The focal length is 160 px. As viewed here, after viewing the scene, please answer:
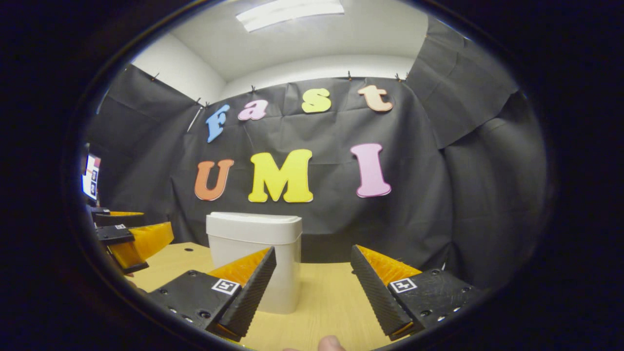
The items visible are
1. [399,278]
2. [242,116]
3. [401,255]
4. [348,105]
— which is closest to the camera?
[399,278]

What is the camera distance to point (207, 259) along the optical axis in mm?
549

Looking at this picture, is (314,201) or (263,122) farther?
(263,122)

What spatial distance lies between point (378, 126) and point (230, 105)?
1.17 m

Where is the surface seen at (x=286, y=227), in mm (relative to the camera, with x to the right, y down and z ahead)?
(-50, 98, 271)

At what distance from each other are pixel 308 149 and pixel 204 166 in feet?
2.46

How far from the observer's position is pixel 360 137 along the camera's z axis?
795 millimetres

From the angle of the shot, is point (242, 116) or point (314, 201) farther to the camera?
point (242, 116)

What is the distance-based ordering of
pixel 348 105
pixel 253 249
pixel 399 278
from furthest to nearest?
pixel 348 105, pixel 253 249, pixel 399 278

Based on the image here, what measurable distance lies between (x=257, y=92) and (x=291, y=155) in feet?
2.59

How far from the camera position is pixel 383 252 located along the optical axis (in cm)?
64.7

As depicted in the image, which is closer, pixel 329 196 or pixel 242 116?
pixel 329 196

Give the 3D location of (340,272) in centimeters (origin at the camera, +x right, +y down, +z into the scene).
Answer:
(11.6, 45.5, 56.0)

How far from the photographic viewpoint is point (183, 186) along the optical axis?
2.830ft

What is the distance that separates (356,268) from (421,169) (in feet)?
2.51

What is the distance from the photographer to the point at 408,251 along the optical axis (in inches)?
23.98

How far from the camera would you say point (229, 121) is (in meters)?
0.98

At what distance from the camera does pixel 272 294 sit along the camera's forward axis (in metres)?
0.23

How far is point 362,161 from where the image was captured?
743 millimetres

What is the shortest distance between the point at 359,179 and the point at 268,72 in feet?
6.77

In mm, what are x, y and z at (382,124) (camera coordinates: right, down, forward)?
(384, -356, 760)

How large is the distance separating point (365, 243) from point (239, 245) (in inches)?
24.30

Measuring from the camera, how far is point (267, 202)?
800 millimetres
